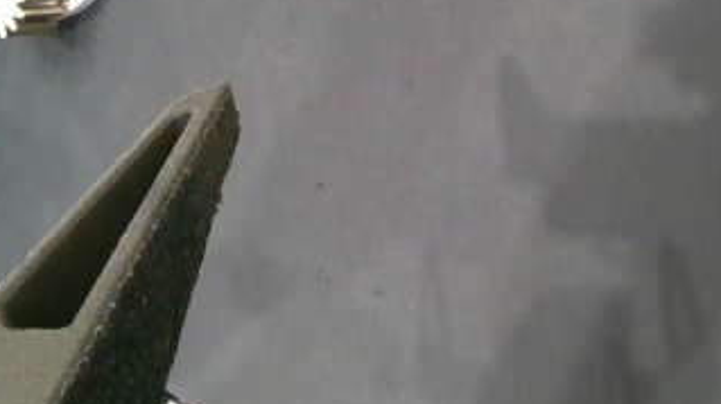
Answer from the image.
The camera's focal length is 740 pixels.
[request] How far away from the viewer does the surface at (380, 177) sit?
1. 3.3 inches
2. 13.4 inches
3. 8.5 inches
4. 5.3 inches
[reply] 2
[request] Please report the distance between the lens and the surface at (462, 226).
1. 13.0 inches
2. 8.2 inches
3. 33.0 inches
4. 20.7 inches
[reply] 1
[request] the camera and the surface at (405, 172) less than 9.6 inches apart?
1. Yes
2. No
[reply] 2
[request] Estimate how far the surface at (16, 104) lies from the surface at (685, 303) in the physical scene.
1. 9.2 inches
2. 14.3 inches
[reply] 2
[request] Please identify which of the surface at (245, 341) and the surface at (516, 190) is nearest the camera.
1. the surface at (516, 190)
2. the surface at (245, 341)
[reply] 1
